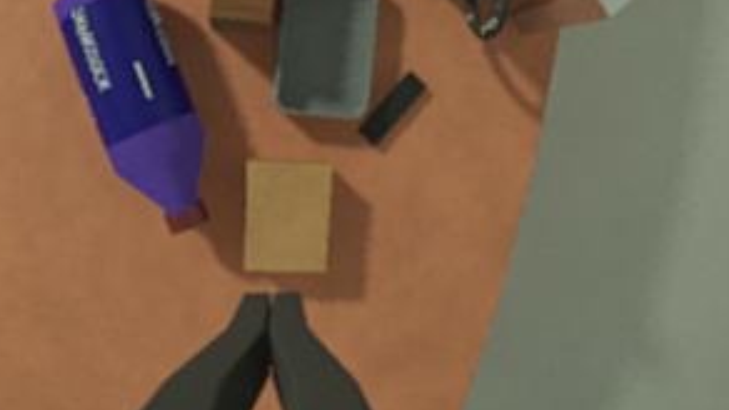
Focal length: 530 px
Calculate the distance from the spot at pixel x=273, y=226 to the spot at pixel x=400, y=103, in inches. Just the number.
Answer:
5.2
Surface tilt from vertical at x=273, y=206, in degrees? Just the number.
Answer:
90
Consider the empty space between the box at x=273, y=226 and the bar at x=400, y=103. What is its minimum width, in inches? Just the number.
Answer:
1.3
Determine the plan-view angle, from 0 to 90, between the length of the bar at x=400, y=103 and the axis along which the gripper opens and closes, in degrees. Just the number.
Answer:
48
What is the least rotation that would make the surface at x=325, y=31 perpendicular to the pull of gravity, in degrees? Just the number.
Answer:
0
